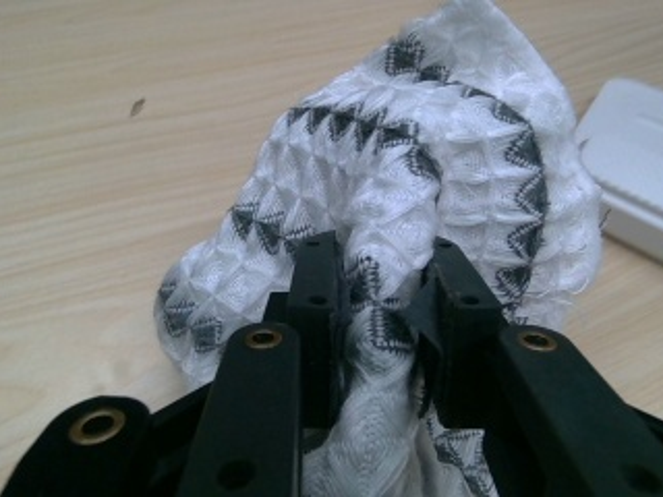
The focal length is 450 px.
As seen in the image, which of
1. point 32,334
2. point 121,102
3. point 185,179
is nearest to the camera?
point 32,334

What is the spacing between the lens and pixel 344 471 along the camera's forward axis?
0.08 metres

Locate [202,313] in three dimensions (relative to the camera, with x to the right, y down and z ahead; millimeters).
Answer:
(-31, 15, 107)

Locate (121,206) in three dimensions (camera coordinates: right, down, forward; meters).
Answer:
(-0.091, -0.018, 0.196)

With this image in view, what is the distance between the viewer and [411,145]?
0.09 meters

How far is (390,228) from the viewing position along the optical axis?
0.09m

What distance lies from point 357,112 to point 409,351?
0.169 ft

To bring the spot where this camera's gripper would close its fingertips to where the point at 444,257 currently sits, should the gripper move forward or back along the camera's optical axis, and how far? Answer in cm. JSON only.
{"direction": "back", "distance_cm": 2.5}

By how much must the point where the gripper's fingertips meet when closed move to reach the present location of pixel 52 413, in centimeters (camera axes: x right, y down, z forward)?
(-9.9, 4.5, 2.9)

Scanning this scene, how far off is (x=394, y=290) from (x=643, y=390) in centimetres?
13.0

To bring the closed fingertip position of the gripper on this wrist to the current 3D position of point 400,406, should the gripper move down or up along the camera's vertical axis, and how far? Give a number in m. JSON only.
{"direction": "down", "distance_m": 0.020}

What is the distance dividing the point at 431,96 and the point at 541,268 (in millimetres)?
44

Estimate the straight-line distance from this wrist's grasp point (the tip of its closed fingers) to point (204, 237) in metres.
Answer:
0.10

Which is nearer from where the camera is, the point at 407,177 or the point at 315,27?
the point at 407,177

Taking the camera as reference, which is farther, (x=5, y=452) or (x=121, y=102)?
(x=121, y=102)

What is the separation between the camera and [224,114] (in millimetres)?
238

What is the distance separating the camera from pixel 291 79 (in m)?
0.26

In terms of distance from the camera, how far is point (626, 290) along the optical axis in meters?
0.18

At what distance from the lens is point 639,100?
0.24 meters

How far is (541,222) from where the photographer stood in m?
0.09

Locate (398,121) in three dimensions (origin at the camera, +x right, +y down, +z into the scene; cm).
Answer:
(1.4, -2.6, 9.2)

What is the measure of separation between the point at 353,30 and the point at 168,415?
0.29 meters

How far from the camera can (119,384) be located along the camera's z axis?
5.87 inches

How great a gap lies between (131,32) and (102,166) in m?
0.12

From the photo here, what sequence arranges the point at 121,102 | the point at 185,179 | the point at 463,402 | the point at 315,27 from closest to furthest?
the point at 463,402 < the point at 185,179 < the point at 121,102 < the point at 315,27

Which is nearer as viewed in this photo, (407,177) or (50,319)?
(407,177)

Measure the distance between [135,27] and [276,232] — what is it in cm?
25.1
